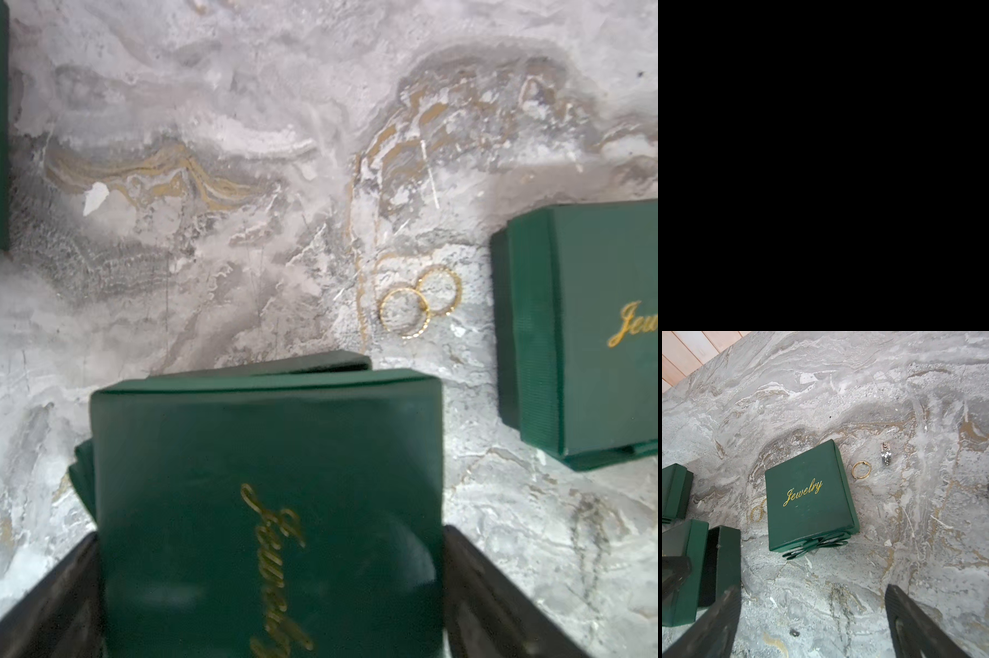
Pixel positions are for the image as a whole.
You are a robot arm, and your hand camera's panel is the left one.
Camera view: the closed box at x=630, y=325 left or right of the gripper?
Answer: Right.
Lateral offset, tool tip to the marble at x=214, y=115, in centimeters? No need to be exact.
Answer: Left: 2 centimeters.
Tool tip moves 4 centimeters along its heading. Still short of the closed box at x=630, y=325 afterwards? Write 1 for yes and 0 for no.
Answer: 1
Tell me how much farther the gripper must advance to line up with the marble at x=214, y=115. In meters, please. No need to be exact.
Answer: ~0.10 meters.
